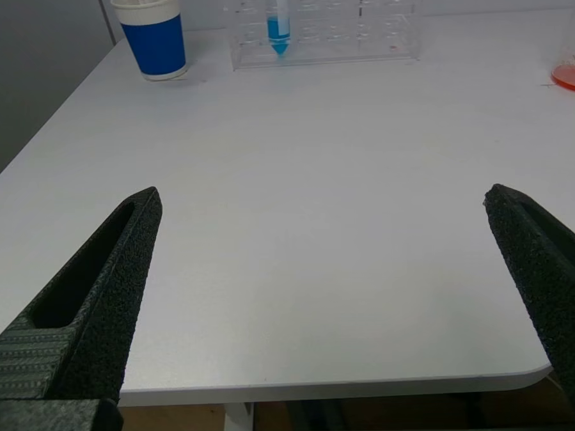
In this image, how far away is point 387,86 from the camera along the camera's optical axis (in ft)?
1.52

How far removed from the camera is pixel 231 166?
14.56 inches

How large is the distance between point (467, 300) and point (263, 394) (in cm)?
13.2

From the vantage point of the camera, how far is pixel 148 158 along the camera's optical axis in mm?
389

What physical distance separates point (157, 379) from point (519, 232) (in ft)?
0.65

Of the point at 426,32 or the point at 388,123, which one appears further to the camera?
the point at 426,32

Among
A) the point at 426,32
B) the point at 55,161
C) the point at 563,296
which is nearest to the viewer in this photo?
the point at 563,296

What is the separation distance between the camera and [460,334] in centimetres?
23.1

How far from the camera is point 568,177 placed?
1.057ft

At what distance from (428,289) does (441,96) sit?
265mm

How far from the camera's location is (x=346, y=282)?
0.26 metres

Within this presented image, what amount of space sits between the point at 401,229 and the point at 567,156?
174mm

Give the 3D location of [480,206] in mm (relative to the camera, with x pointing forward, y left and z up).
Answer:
(305, -145, 7)

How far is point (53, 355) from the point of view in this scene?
69 millimetres

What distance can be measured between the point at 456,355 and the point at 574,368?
152 millimetres

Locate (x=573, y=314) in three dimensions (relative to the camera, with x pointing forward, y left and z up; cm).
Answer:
(8.2, -5.8, -2.0)

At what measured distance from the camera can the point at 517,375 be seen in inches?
8.34

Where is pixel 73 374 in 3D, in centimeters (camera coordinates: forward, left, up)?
(7.1, 3.7, -2.7)

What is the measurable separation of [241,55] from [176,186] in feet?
0.87

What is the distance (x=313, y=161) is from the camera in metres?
0.36

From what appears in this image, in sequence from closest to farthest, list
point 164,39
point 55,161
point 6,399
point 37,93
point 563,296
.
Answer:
point 6,399 < point 563,296 < point 55,161 < point 164,39 < point 37,93

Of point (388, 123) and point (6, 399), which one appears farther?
point (388, 123)

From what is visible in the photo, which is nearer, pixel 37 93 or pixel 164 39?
pixel 164 39
